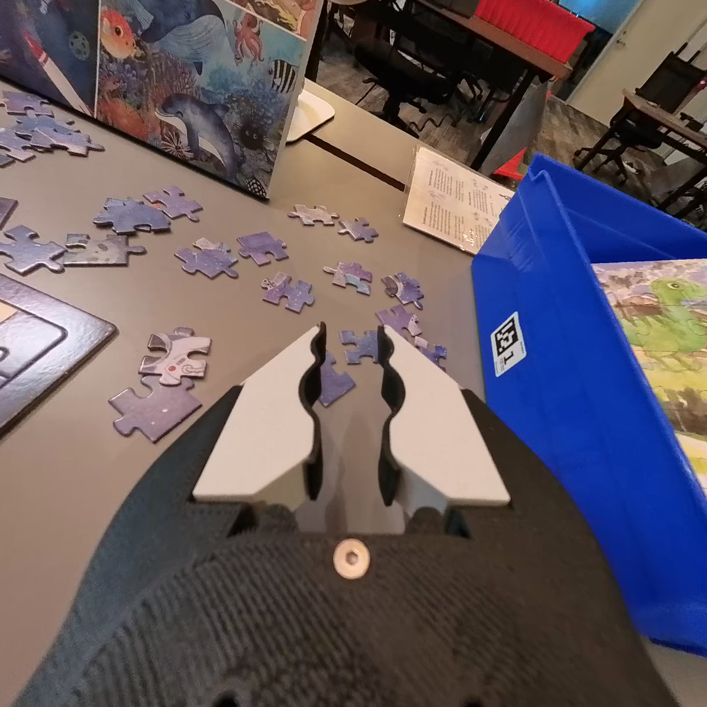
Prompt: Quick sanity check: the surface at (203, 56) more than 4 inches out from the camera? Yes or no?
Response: yes

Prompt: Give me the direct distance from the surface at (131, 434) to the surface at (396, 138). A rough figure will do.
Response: ~19 inches

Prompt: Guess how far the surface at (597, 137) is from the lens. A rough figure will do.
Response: ~176 inches

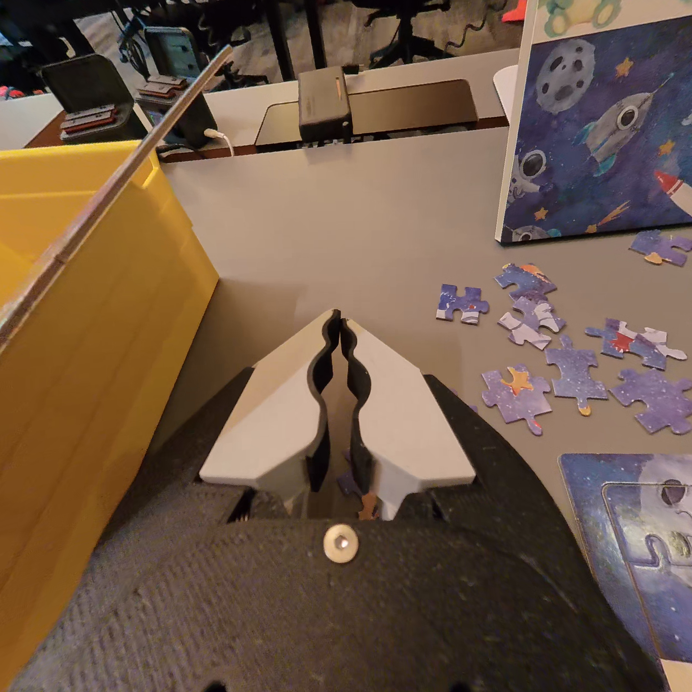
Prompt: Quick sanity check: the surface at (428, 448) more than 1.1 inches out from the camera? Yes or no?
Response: yes

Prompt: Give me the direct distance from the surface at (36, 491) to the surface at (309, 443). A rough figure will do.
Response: ~5 inches

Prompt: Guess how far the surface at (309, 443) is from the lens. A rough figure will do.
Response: ~3 inches

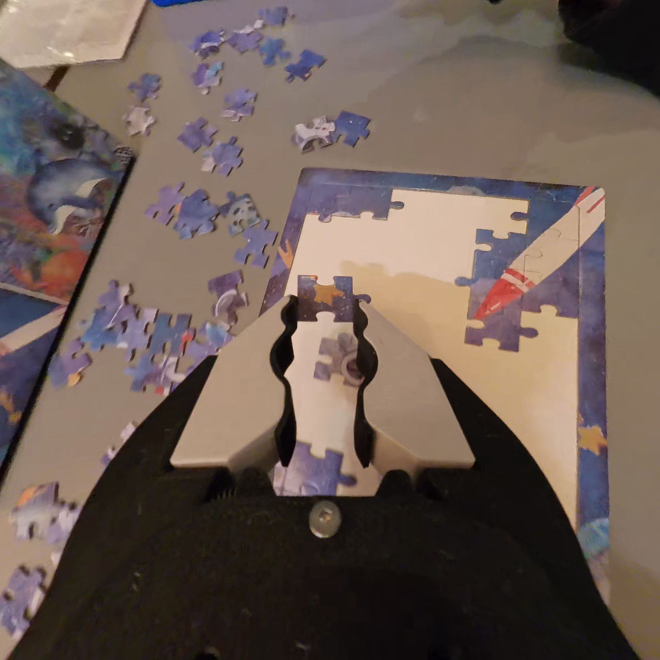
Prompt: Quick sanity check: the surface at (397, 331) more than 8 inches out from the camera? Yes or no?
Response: no

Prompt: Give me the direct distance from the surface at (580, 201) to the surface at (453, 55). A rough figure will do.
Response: ~7 inches

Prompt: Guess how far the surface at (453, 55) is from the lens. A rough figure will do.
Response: ~9 inches

